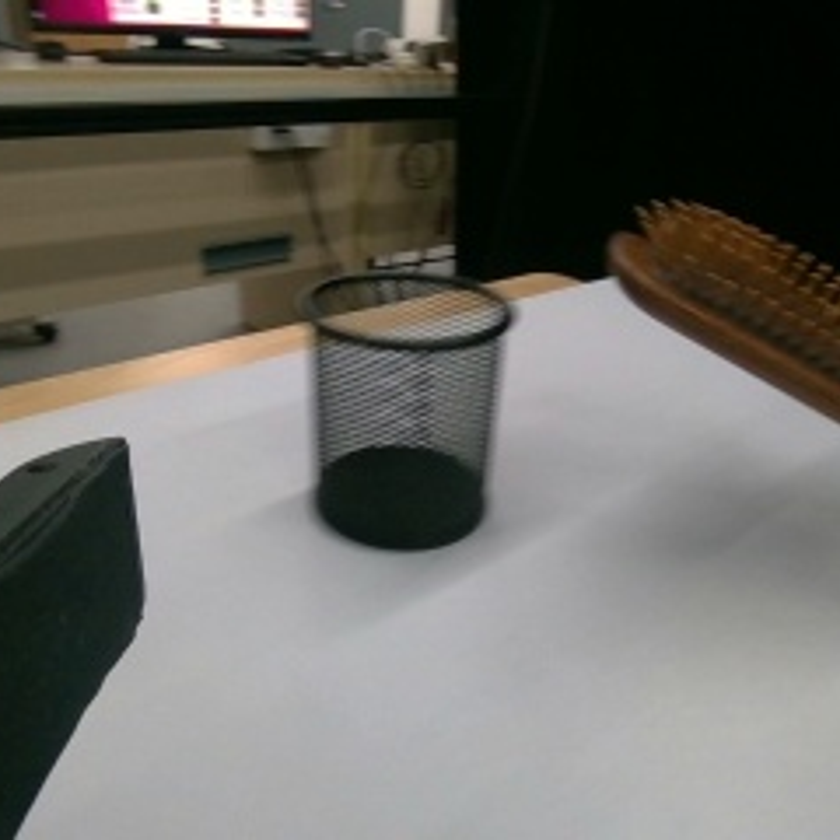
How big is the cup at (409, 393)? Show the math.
Real span ≈ 12.3 cm
Edge pixels: (409, 274), (409, 547)
Span in pixels = 547 - 274 = 273 px
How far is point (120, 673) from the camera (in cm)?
25.5
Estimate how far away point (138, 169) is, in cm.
139.3
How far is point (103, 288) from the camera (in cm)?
145.5
